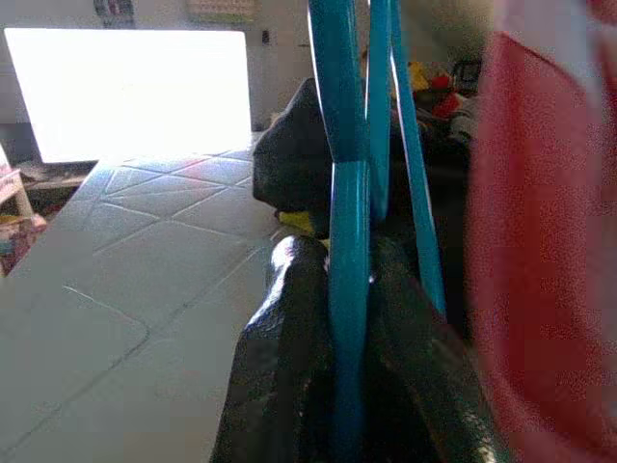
(1) distance from camera to point (395, 389)?
A) 593mm B) 271mm C) 124mm D) 57mm
Solution: D)
(2) Distance, point (324, 113) to point (394, 280)?
A) 50mm B) 14mm C) 21mm D) 33mm
Solution: D)
(3) What's the camera's distance to point (333, 231)?
A) 70mm B) 16mm C) 148mm D) 33mm
Solution: A)
